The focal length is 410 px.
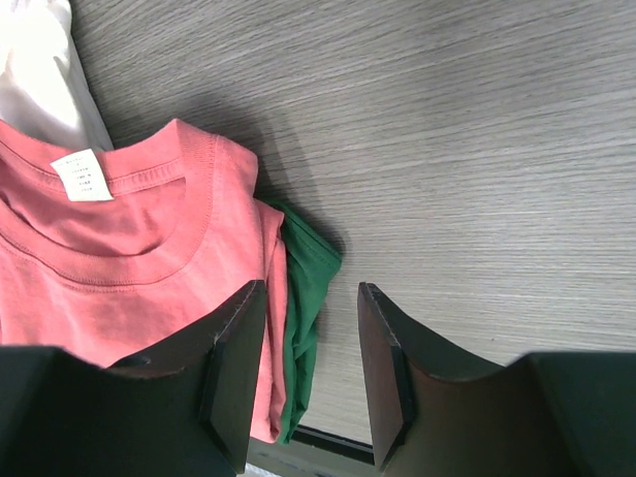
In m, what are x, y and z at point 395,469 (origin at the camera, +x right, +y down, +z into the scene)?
(0.016, 0.047, 0.081)

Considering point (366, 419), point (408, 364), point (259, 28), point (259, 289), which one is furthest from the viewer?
point (366, 419)

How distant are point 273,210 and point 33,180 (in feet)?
0.519

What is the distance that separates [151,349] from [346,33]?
0.163 m

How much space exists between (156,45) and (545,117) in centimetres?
21.2

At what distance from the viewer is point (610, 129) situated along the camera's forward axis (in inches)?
6.28

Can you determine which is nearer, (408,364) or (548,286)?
(408,364)

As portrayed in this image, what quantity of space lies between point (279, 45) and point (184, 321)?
18.0cm

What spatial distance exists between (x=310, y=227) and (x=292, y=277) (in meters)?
0.034

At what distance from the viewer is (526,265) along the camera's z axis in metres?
0.210

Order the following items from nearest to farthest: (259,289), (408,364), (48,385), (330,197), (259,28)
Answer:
1. (48,385)
2. (408,364)
3. (259,289)
4. (259,28)
5. (330,197)

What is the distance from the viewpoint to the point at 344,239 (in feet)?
0.841

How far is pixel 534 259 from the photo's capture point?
20.6 centimetres

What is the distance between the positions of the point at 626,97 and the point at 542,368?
0.544 ft

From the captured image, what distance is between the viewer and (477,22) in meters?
0.159

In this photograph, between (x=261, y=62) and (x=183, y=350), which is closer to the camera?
(x=183, y=350)

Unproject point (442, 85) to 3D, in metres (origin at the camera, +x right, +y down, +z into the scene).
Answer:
(0.055, -0.068, 0.179)

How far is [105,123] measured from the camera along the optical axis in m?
0.299

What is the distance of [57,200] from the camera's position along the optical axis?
0.852ft

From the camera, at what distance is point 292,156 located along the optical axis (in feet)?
0.781

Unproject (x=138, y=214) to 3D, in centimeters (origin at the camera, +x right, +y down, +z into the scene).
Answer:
(-11.4, -1.5, 25.5)

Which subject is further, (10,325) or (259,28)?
(10,325)

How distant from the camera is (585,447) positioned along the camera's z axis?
1.20 inches
